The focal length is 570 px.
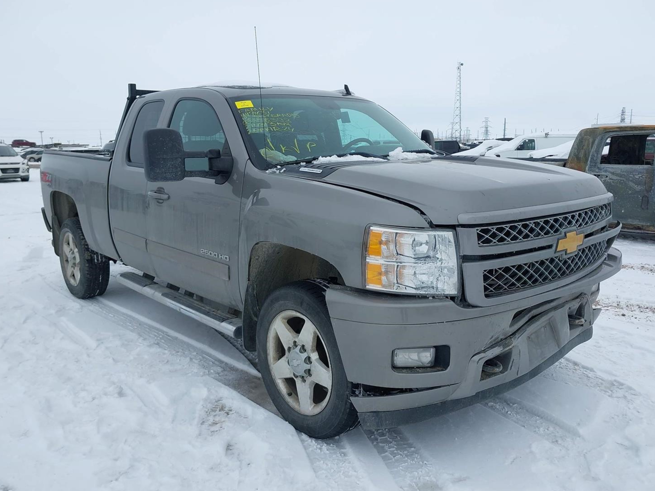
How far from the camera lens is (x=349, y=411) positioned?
9.50ft

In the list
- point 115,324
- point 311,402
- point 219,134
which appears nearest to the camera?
point 311,402

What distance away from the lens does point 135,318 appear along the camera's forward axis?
5292 millimetres

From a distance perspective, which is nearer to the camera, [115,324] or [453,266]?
[453,266]

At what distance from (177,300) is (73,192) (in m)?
2.03

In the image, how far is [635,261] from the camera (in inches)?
292

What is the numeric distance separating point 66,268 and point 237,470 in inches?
160

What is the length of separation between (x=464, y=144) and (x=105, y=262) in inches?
1211

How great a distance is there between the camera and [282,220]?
3.10 m

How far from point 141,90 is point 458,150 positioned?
2886 mm

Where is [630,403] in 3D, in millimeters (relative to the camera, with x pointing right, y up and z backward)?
(1857, -970, -3488)

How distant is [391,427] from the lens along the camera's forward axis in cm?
277

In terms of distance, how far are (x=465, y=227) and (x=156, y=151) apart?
1805 mm

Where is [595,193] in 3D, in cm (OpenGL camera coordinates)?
(157, 31, -336)

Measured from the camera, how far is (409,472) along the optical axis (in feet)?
9.35

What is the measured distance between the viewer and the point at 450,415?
11.3ft

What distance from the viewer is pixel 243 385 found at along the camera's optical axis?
3853mm

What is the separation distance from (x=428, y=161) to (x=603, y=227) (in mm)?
1119

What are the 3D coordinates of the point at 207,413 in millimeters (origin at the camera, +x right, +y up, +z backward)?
(-723, -1014, -3434)

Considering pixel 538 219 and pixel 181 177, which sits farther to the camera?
pixel 181 177

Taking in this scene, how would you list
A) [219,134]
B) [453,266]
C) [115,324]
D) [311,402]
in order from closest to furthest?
[453,266] → [311,402] → [219,134] → [115,324]

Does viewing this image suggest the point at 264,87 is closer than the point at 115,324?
Yes

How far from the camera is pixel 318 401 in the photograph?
319cm
